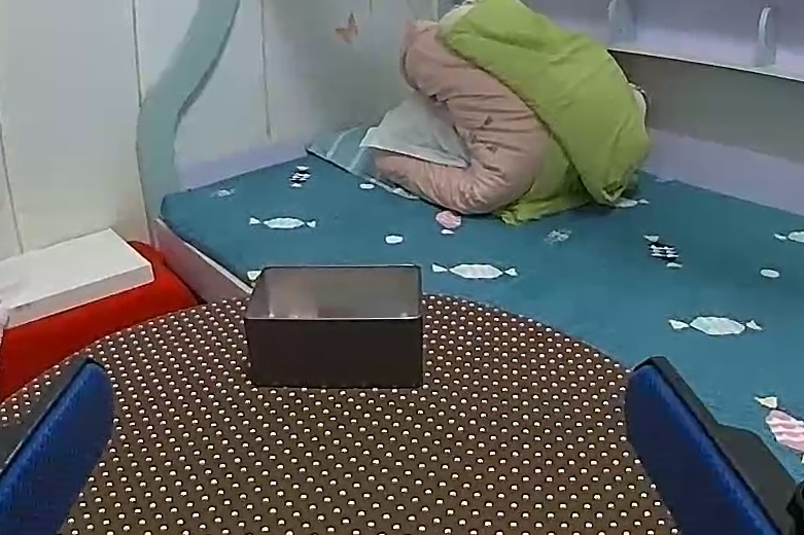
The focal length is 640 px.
Prompt: Judging by the image, how wide do you think the dark box is?
Response: approx. 139 mm

Prompt: depth of the dark box
Response: approx. 487 mm

